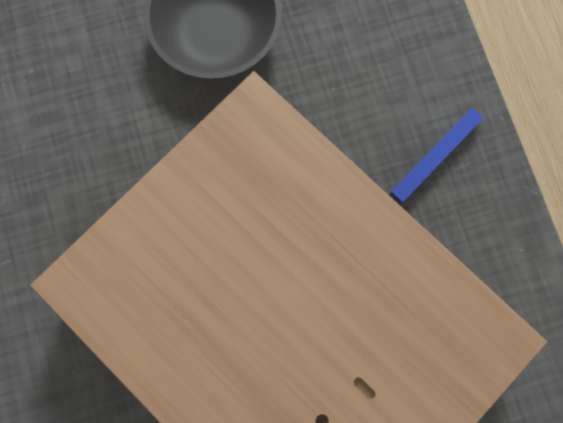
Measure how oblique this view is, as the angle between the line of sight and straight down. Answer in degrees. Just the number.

11

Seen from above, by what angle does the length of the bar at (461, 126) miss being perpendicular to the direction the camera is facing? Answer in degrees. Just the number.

46

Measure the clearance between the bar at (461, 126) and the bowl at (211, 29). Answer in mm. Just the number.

101

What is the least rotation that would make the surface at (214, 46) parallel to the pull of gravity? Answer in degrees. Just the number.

90

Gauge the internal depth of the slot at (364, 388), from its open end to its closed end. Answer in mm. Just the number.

3

